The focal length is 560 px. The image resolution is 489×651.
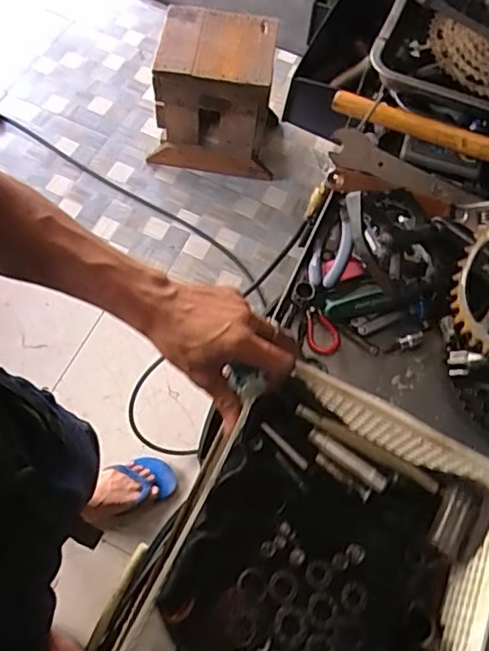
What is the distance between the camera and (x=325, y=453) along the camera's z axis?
574 mm

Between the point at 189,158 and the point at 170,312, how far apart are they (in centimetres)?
128.4

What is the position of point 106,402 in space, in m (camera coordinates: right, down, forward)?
(-0.347, 0.187, 1.438)

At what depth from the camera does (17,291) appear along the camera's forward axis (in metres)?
1.438

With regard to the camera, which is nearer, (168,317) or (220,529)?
(168,317)

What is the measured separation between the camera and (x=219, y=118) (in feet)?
5.129

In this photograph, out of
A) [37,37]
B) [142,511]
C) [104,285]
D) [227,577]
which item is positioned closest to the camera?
[104,285]

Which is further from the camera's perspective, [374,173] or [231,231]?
[231,231]

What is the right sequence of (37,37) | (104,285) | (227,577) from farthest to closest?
(37,37) → (227,577) → (104,285)

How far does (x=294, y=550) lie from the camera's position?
545 millimetres

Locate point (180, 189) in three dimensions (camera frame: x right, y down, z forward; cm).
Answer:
(-19.7, -41.7, 167.9)

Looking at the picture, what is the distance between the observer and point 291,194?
5.607 feet

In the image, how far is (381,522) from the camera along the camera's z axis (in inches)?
21.88

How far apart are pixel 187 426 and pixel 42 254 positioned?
1.021m

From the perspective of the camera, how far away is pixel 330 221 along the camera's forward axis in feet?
2.238

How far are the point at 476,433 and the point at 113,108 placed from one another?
157.0 centimetres

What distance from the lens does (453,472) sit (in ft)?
1.823

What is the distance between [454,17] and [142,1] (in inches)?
62.27

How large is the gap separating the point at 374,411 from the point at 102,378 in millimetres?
1037

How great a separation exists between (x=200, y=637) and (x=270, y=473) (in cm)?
14.5

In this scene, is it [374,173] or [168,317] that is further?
[374,173]

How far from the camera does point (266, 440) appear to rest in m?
0.573

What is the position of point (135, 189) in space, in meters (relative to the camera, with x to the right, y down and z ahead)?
(-0.330, -0.412, 1.657)
